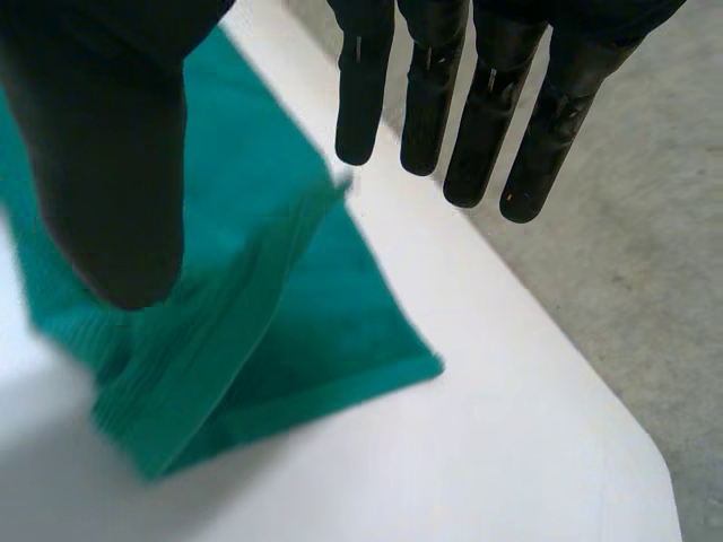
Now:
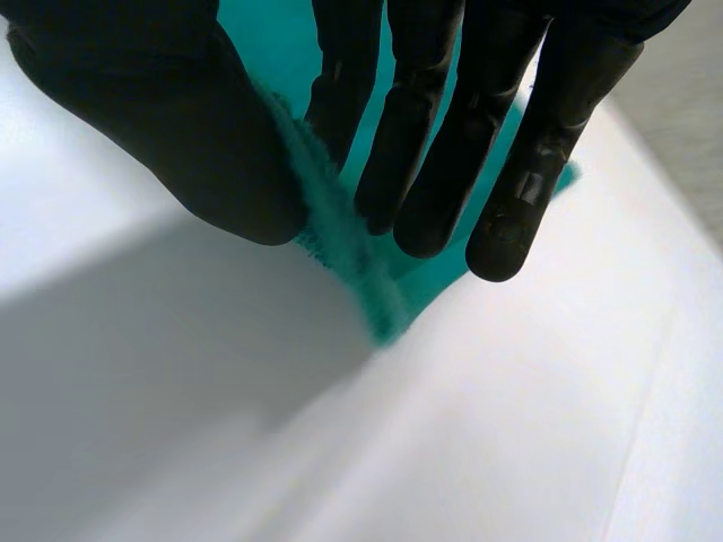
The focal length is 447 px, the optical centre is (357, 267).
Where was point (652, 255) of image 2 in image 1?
[577, 427]
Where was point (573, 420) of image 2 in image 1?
out of view
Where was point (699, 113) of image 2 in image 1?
[593, 293]
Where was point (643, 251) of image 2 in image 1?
[569, 424]
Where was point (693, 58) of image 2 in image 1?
[580, 250]
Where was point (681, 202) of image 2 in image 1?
[592, 368]
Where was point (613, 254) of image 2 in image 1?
[545, 432]
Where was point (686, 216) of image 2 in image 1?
[598, 381]
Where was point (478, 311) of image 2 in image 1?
[431, 517]
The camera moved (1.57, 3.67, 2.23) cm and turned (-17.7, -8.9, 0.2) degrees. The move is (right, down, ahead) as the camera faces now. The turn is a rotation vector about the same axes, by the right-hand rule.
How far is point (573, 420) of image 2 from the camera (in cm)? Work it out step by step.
In image 1: out of view, so can't triangulate
Estimated depth: about 26.8 cm
